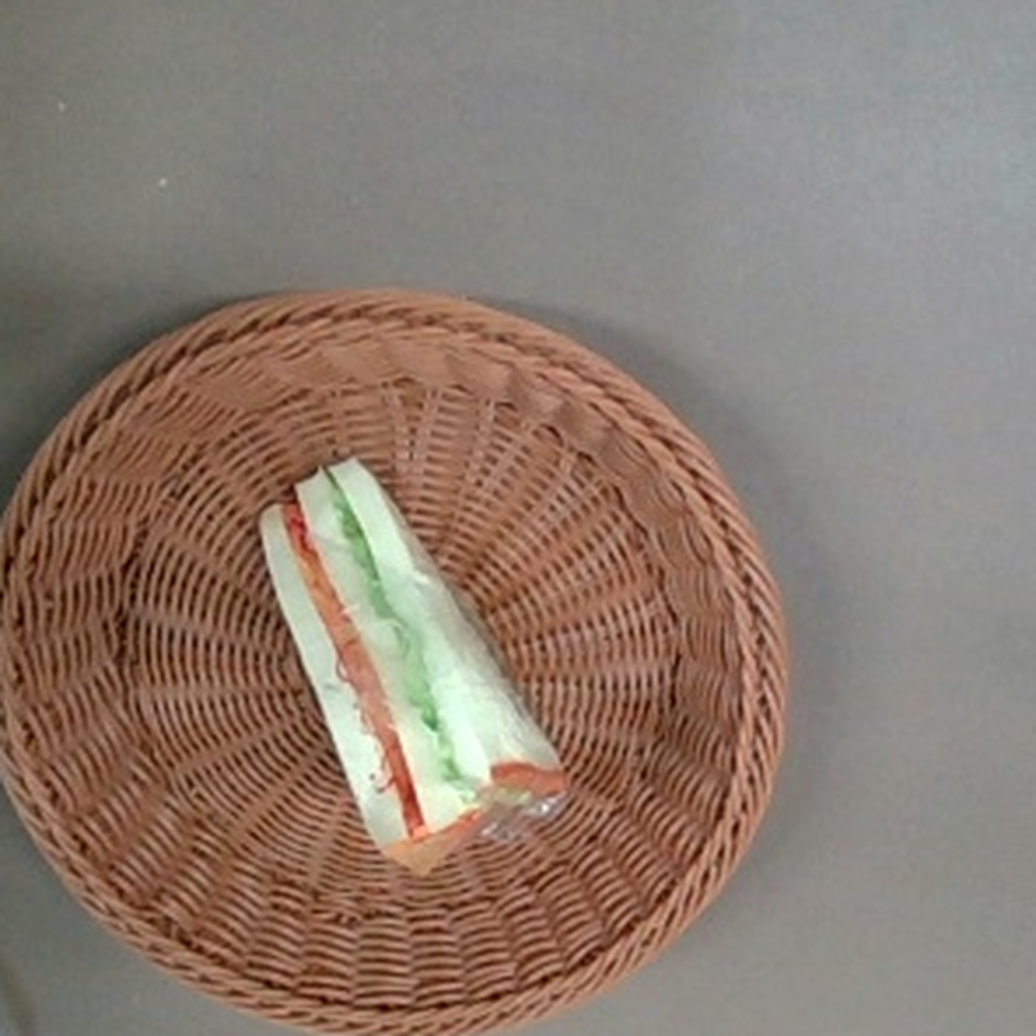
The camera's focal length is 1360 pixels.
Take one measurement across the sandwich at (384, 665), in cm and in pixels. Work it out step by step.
Real size ≈ 6.3 cm
Edges: (315, 699), (475, 621)
Size in the image = √((475 − 315)² + (699 − 621)²) = 178 px
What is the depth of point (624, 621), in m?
0.528
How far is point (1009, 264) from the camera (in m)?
0.496
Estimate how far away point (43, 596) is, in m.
0.493
